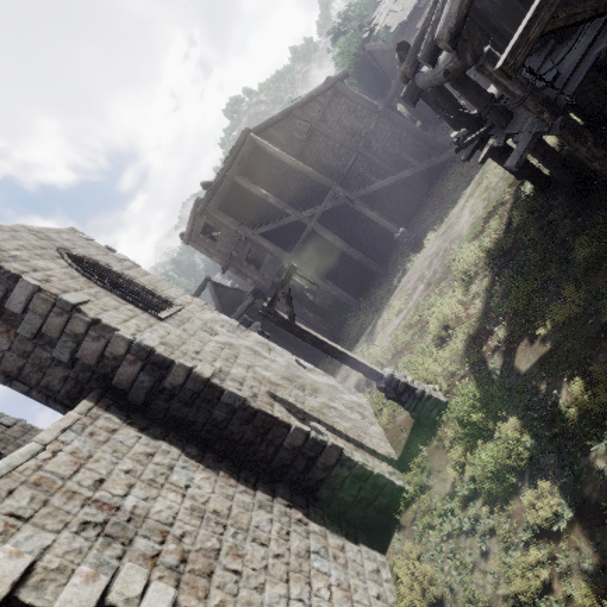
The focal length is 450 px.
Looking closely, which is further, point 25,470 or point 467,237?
point 467,237

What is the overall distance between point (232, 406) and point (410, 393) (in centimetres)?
452

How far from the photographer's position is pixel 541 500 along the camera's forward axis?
7.01 m

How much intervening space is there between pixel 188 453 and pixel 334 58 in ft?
110

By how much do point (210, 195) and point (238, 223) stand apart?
80.7 inches

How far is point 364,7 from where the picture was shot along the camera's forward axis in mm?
36403

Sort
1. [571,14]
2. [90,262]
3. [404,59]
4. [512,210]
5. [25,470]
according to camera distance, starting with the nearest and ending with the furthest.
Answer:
[571,14] < [25,470] < [404,59] < [90,262] < [512,210]

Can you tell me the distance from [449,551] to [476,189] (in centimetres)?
1474

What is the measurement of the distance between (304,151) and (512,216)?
593 inches

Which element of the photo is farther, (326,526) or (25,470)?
(326,526)

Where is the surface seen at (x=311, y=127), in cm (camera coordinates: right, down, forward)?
(54, -1007, 2583)

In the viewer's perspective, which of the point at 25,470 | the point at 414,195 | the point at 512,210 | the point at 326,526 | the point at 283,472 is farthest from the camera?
the point at 414,195

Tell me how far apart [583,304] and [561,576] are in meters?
5.05

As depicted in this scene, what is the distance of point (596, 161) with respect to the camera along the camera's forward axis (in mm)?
8257

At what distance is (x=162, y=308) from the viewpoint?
13140 mm

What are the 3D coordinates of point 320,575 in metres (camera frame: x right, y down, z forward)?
(0.33, 4.74, 7.74)

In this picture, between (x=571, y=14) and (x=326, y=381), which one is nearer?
(x=571, y=14)

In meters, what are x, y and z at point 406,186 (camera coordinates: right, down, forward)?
(6.15, -6.90, 26.12)

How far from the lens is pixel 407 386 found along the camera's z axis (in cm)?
1119

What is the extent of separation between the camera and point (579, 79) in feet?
25.9

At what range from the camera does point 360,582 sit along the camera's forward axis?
8116mm

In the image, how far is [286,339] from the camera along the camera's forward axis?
1116 inches

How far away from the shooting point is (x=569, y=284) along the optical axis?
940 cm
